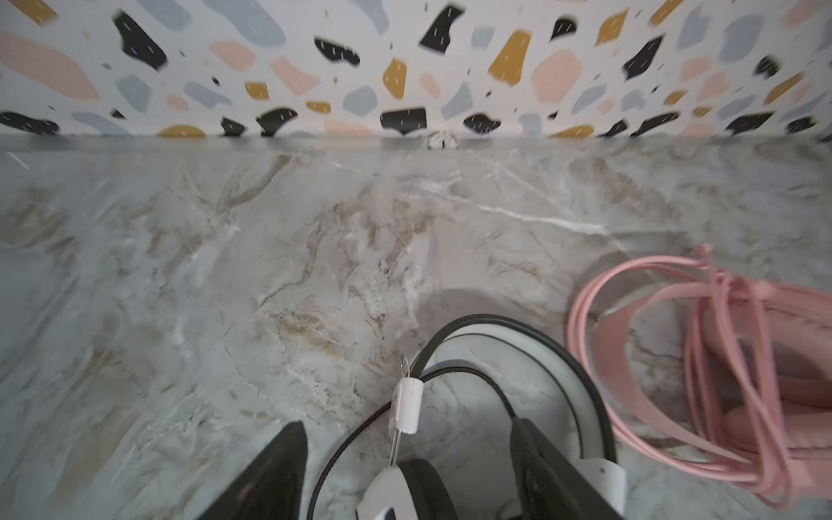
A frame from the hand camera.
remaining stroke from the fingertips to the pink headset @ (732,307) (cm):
14
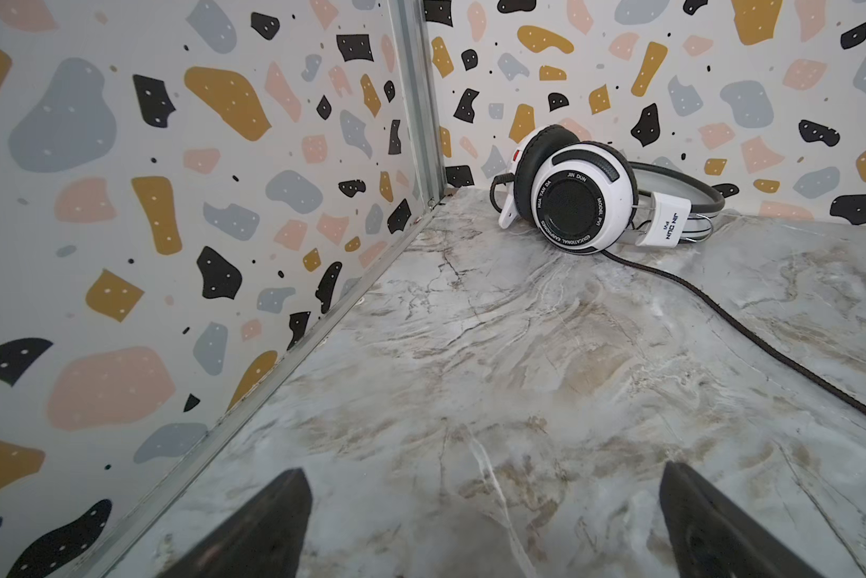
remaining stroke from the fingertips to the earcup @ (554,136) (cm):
32
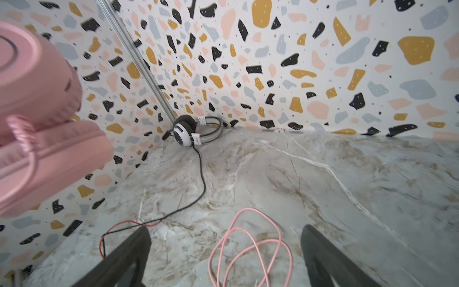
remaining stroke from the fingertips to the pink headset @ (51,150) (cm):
5
